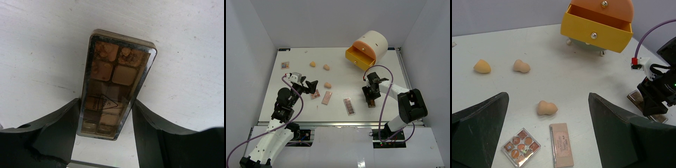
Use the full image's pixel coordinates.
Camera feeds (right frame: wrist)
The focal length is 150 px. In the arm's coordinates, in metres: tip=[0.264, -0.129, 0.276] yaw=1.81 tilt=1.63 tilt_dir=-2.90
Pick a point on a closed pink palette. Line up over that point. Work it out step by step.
Closed pink palette: at (561, 145)
Where the gripper would land: (532, 162)
Gap right in the picture ≈ 0.069 m
Gap up in the picture ≈ 0.039 m
Picture right, in the arm's axes = (cos(yaw), sin(yaw)) = (cos(1.81), sin(1.81)) = (-0.237, 0.972)
Picture up, in the arm's axes = (-sin(yaw), cos(yaw)) = (-0.972, -0.237)
Move = gap right · picture right + gap up · picture up = 0.069 · (-0.237, 0.972) + 0.039 · (-0.972, -0.237) = (-0.054, 0.058) m
Goal = tip + move = (0.264, -0.129) + (-0.054, 0.058) = (0.210, -0.071) m
Distance to move = √((-0.054)² + 0.058²) = 0.079 m
Lined up to begin with (within 0.02 m)? 0.079 ≥ 0.02, so no
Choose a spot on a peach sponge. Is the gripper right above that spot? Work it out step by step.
Peach sponge: at (547, 108)
Where the gripper would land: (532, 162)
Gap right in the picture ≈ 0.026 m
Gap up in the picture ≈ 0.124 m
Picture right, in the arm's axes = (cos(yaw), sin(yaw)) = (cos(1.81), sin(1.81)) = (-0.237, 0.972)
Picture up, in the arm's axes = (-sin(yaw), cos(yaw)) = (-0.972, -0.237)
Move = gap right · picture right + gap up · picture up = 0.026 · (-0.237, 0.972) + 0.124 · (-0.972, -0.237) = (-0.127, -0.004) m
Goal = tip + move = (0.264, -0.129) + (-0.127, -0.004) = (0.137, -0.133) m
Distance to move = √((-0.127)² + (-0.004)²) = 0.127 m
Lined up (within 0.02 m)? 0.127 ≥ 0.02, so no
